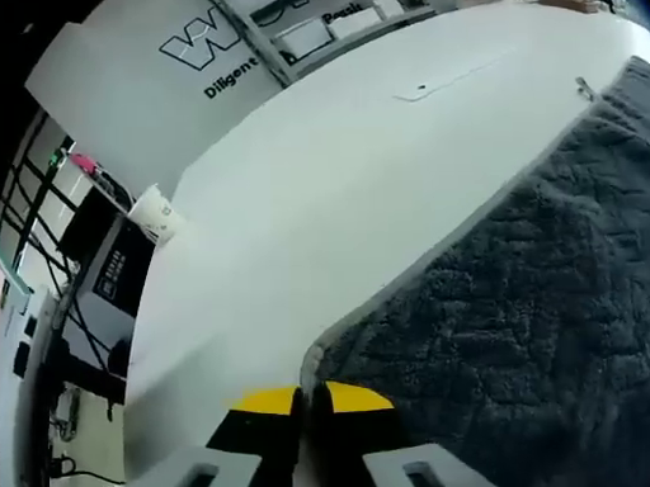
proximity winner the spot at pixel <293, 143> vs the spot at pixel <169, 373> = spot at pixel <169, 373>
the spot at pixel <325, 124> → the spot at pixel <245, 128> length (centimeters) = 36.8
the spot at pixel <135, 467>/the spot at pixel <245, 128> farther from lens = spot at pixel <245, 128>
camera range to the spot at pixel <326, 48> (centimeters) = 186.2
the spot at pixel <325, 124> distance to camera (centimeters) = 34.6
